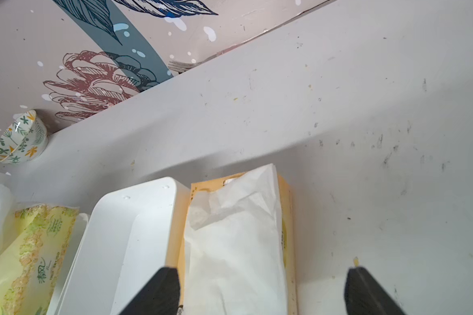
**Question:** the depth at the tissue paper at (x=234, y=270) (millimeters)? A rough figure will do.
**Answer:** 208 millimeters.

**Question:** Verify: TCP axis passes within 50 millimeters of the tissue paper at (x=234, y=270). True or false?
**Answer:** False.

